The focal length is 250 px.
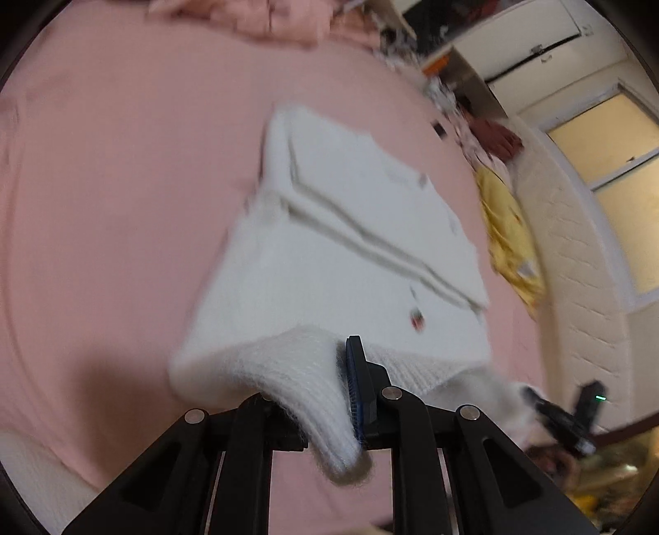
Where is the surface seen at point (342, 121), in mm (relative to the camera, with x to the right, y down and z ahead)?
(24, -274, 376)

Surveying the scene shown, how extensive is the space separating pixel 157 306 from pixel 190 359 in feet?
0.136

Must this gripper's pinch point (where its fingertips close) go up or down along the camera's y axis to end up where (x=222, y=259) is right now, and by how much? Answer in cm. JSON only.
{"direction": "up", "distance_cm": 5.1}

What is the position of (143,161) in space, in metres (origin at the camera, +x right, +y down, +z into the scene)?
(-0.158, -0.101, 0.156)

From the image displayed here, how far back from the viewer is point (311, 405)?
77 mm

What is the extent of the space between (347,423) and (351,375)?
21 mm

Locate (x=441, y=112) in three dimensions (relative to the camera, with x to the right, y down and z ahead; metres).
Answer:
(0.671, -1.004, 1.169)

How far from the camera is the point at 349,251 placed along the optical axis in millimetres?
265

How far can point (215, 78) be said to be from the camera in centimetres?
23.4

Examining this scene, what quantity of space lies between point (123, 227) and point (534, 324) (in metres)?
1.150

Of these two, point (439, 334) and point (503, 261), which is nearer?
point (439, 334)

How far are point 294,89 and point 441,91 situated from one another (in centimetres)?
150.1

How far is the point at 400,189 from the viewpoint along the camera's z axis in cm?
39.0

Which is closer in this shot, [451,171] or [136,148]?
[136,148]

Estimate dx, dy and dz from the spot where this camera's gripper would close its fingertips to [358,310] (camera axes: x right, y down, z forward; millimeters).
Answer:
(29, -5, 113)

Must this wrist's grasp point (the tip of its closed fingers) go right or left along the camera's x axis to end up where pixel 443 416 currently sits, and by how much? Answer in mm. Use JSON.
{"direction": "right", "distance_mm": 39}

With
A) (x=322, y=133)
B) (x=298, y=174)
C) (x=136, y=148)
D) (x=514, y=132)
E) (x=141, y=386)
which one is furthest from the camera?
(x=514, y=132)

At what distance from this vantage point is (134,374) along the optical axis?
11.4cm

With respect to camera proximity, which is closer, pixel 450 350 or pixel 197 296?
pixel 197 296

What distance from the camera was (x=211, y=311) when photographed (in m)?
0.161

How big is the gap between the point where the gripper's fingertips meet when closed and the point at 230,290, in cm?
8.8

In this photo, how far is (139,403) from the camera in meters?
0.110

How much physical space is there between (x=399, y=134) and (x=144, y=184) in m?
0.552

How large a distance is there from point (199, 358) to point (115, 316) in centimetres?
6.4

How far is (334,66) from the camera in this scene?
0.483 metres

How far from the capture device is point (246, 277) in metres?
0.185

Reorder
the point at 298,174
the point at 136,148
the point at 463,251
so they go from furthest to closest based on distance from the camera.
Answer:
the point at 463,251, the point at 298,174, the point at 136,148
